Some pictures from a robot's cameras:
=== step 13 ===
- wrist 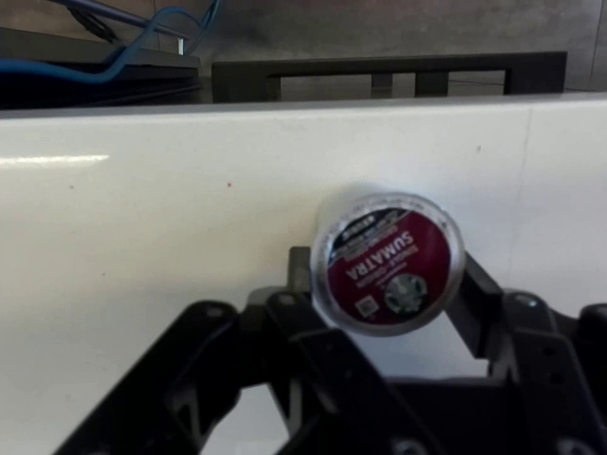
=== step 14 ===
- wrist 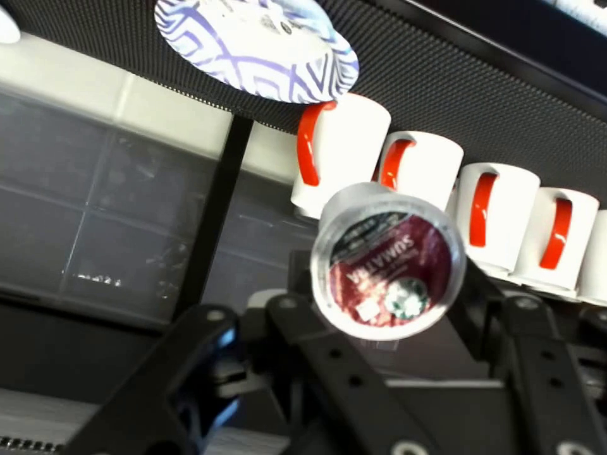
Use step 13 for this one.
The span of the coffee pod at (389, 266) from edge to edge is 4.9 cm.
